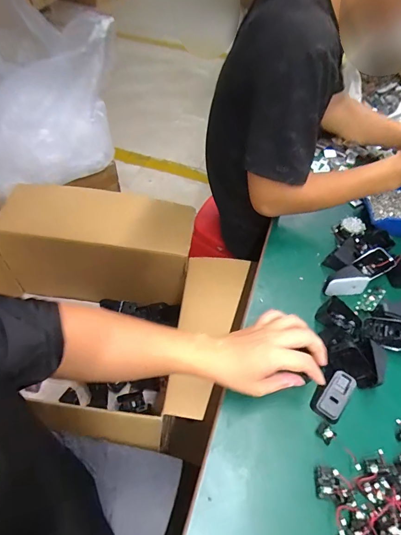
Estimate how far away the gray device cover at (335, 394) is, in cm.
47.4
